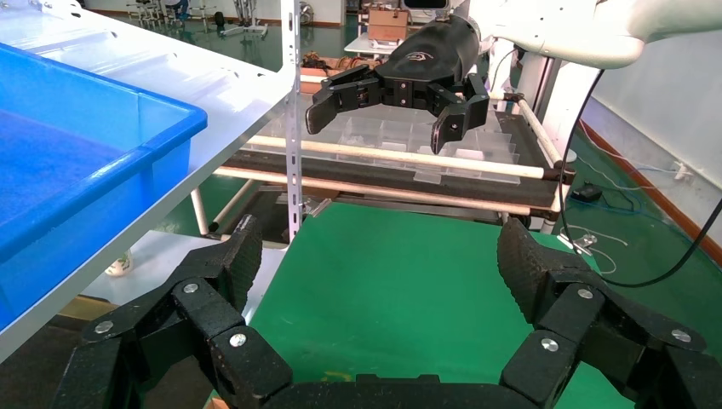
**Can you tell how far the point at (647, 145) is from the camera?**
It's about 266.0 cm away.

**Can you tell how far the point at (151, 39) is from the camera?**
It's about 60.4 cm away.

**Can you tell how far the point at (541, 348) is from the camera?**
It's about 8.5 cm away.

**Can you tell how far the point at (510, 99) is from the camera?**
It's about 147.0 cm away.

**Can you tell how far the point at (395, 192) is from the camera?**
It's about 100.6 cm away.

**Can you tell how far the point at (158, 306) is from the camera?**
It's about 10.4 cm away.

